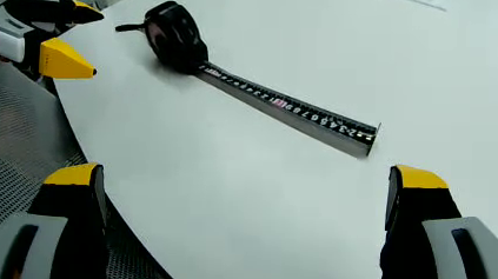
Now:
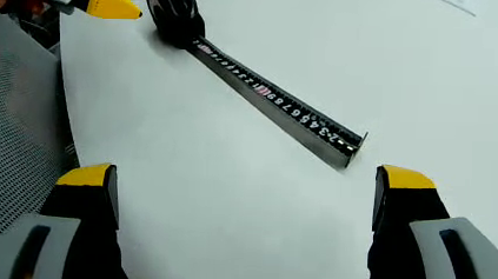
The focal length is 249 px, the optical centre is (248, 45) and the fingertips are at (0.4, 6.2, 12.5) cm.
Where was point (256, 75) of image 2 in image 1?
[269, 91]
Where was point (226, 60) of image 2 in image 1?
[237, 80]
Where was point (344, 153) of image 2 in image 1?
[365, 143]
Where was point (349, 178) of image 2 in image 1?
[370, 164]
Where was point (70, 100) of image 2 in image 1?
[82, 137]
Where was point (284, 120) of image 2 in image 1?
[305, 125]
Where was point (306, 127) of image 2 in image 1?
[327, 128]
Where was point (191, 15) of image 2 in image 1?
[194, 42]
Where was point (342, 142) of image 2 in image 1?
[361, 135]
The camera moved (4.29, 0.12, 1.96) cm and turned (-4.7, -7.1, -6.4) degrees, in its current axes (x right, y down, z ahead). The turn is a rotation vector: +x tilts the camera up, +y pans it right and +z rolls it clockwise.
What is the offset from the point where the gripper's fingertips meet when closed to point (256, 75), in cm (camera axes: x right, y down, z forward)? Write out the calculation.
Match in image 1: (269, 91)
Lens distortion: small
With the camera's turn undone = (269, 91) rotated by (4.7, 7.1, 6.4) degrees = (296, 75)
Parallax in x = 296 − 256 = 40 px
Pixels from centre = 296 − 248 = 48 px
Depth = (focal length × move right − pixels from centre × move ahead) / parallax = (249 × 4.29 − 48 × 1.96) / 40 = (1068.21 − 94.08) / 40 = 974.13 / 40 = 24.4 cm
Right of the camera = (x − centre x) × depth / focal length = (256 − 248) × 24.4 / 249 = 0.8 cm
Down from the camera = (y − centre y) × depth / focal length = (75 − 45) × 24.4 / 249 = 2.9 cm
From the fingertips = (right, down, depth) − fingertips = (0.8, 2.9, 24.4) − (0.4, 6.2, 12.5) = (0.4, -3.3, 11.9) cm
Between the fingers? no
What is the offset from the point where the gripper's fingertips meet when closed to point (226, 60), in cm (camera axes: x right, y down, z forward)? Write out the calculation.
Match in image 1: (237, 80)
Lens distortion: small
With the camera's turn undone = (237, 80) rotated by (4.7, 7.1, 6.4) degrees = (265, 60)
Parallax in x = 265 − 226 = 39 px
Pixels from centre = 265 − 248 = 17 px
Depth = (focal length × move right − pixels from centre × move ahead) / parallax = (249 × 4.29 − 17 × 1.96) / 39 = (1068.21 − 33.32) / 39 = 1034.89 / 39 = 26.5 cm
Right of the camera = (x − centre x) × depth / focal length = (226 − 248) × 26.5 / 249 = -2.3 cm
Down from the camera = (y − centre y) × depth / focal length = (60 − 45) × 26.5 / 249 = 1.6 cm
From the fingertips = (right, down, depth) − fingertips = (-2.3, 1.6, 26.5) − (0.4, 6.2, 12.5) = (-2.7, -4.6, 14.0) cm
Between the fingers? no
